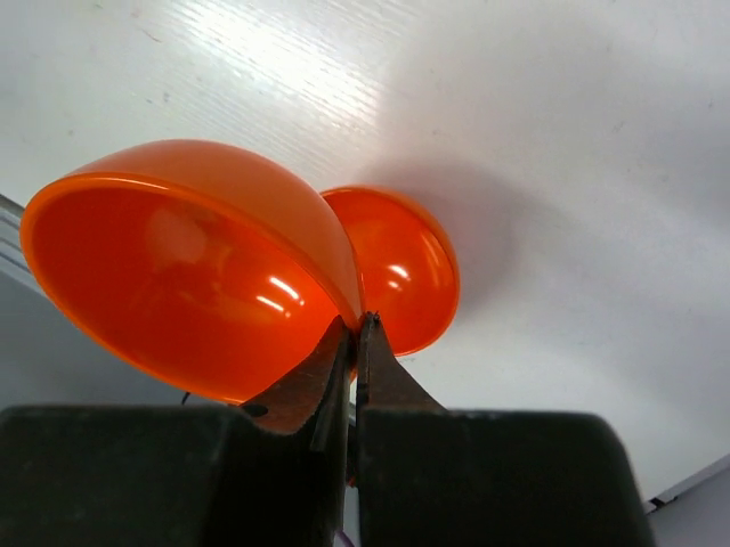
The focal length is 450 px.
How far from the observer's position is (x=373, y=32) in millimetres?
248

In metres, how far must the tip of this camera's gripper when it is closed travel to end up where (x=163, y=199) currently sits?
0.089

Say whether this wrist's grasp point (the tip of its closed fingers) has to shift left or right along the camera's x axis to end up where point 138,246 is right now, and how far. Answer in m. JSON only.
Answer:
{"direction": "left", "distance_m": 0.087}

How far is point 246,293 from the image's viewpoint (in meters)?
0.197

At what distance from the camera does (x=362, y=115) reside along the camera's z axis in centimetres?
27.3

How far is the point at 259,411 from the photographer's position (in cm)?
7.3

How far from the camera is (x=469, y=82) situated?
24.5cm

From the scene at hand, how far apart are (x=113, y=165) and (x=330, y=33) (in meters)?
0.182

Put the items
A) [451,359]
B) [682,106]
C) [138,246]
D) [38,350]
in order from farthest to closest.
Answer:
[38,350]
[451,359]
[682,106]
[138,246]

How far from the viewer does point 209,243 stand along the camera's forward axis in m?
0.187

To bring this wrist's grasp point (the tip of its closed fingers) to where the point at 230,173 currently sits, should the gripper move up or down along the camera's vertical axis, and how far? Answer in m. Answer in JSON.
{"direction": "up", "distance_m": 0.045}

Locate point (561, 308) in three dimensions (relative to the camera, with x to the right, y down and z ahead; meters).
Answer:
(0.123, 0.024, 0.292)

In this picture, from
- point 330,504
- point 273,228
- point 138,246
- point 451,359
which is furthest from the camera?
point 451,359

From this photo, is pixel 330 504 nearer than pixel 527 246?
Yes

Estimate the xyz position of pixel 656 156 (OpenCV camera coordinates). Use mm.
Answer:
(148, -60, 232)

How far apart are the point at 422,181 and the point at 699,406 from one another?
23.6cm

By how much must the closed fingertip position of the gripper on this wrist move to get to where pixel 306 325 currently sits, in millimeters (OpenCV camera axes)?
(-24, 5, 45)

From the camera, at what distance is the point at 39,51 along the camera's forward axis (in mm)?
330

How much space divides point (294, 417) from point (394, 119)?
23.0 centimetres

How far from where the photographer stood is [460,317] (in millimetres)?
322

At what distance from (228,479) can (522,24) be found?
0.824ft

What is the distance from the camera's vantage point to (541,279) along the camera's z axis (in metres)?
0.287

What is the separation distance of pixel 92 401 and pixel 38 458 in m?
0.641

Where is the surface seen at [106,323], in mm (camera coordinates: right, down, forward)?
(-103, 20, 172)

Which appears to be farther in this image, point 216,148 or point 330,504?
point 216,148

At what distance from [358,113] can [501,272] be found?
0.136 metres

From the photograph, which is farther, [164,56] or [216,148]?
[164,56]
